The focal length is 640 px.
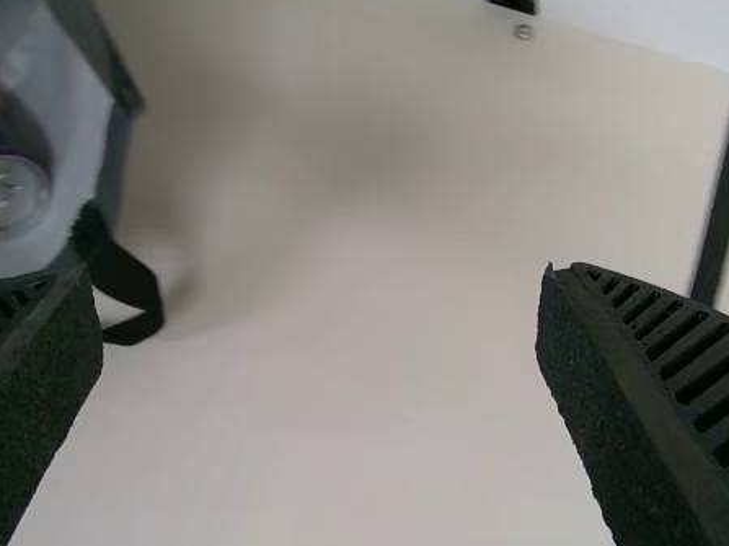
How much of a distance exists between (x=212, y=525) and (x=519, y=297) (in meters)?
0.231

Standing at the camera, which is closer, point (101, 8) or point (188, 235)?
point (188, 235)

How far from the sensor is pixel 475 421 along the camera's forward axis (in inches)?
15.32

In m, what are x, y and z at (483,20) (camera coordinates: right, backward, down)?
(0.092, -0.484, -0.195)

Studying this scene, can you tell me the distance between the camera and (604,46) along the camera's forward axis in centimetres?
47.1

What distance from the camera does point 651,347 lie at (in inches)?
3.51

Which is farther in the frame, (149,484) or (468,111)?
(468,111)

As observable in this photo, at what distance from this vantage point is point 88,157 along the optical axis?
1.127 ft

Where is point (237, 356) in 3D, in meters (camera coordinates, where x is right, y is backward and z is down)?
(-0.080, -0.409, 0.052)

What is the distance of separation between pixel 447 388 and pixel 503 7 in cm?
29.7

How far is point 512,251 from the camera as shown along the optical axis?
423mm

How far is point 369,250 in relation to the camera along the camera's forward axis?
428 millimetres

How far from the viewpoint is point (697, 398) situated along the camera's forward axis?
7.9 cm

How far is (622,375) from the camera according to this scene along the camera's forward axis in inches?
3.29

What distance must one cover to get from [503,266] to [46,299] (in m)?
0.348

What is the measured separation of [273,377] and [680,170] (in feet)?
1.011

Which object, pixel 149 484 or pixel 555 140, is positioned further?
pixel 555 140

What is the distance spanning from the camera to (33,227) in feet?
1.215

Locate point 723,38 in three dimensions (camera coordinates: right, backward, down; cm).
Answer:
(25.0, -43.5, -16.3)

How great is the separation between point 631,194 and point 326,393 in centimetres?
24.3

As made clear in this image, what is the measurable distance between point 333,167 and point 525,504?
0.817 ft
